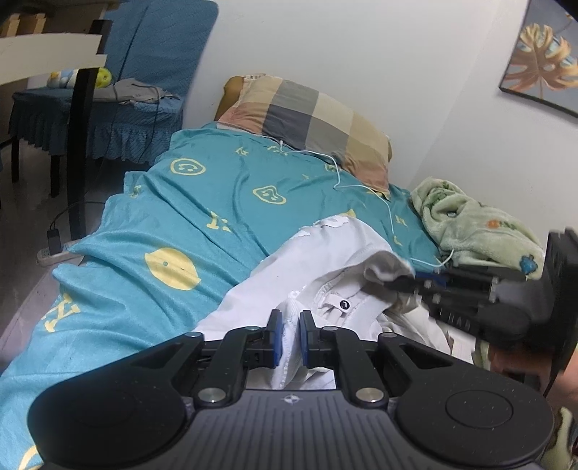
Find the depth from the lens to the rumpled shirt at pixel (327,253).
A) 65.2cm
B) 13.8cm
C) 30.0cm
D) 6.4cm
C
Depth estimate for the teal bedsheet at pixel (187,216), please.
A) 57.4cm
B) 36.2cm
B
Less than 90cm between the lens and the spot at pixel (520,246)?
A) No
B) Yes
B
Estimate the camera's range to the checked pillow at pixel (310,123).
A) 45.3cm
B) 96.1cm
B
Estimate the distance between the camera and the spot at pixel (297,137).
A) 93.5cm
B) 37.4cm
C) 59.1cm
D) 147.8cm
A
